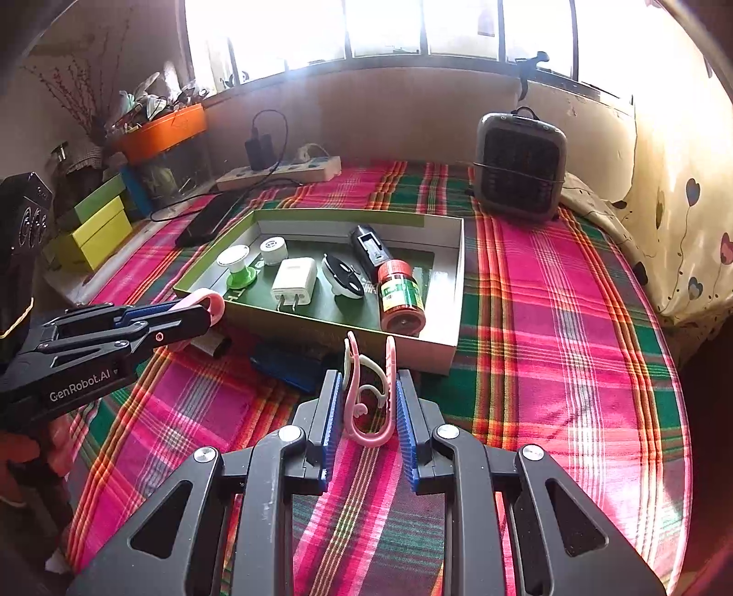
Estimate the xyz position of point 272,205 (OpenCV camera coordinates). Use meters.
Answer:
(-0.139, -0.153, 0.390)

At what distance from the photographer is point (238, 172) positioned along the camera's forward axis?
50.2 cm

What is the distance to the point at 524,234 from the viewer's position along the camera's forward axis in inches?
11.56

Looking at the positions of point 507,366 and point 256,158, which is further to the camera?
point 256,158

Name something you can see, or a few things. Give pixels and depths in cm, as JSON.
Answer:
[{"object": "plaid bench", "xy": [572, 321], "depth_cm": 19.9}]

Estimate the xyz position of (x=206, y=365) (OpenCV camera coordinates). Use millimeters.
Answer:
(-130, 48, 202)

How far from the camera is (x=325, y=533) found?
11.6 centimetres

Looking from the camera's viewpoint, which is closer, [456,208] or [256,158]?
[456,208]

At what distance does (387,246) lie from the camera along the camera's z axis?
0.285 m

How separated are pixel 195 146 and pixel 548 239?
0.752 metres

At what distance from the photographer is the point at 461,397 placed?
168 millimetres

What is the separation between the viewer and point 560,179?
25.4cm

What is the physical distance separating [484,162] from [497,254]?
0.127 metres

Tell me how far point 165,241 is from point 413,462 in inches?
19.31

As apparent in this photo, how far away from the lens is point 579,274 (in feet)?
0.781

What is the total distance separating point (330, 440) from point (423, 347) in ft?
0.320

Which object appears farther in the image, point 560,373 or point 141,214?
point 141,214

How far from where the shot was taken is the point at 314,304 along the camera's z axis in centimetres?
23.6
